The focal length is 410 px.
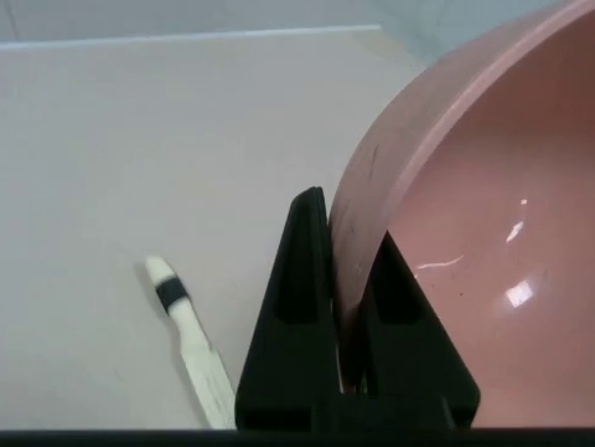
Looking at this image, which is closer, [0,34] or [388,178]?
[388,178]

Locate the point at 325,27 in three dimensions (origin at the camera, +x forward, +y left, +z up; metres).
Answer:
(0.761, -0.052, 0.368)

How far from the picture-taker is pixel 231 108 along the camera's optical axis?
573 mm

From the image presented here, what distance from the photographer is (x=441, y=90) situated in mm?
84

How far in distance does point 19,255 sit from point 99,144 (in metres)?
0.162

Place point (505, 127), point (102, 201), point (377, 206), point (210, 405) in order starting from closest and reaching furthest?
point (377, 206), point (505, 127), point (210, 405), point (102, 201)

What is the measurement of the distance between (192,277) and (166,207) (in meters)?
0.093

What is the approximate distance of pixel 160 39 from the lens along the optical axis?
0.621 metres

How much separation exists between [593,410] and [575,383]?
10 millimetres

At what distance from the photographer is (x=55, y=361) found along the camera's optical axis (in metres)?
0.319

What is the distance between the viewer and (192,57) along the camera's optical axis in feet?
2.065

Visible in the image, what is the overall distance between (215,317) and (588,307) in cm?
29.3

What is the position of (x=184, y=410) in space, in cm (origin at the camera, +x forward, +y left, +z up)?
(31.7, 9.0, -14.7)

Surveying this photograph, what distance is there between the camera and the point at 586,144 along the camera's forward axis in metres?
0.145

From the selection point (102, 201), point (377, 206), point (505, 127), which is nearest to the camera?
point (377, 206)

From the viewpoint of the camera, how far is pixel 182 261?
40.2cm

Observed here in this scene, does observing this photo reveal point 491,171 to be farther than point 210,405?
No

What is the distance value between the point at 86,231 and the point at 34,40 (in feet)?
1.060

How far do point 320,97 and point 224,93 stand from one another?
0.495 ft

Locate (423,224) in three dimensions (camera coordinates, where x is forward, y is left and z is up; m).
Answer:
(0.151, -0.047, 0.000)

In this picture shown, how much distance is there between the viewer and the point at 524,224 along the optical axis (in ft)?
0.526

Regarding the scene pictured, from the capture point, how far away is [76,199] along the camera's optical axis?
0.421m

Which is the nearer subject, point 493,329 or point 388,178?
point 388,178
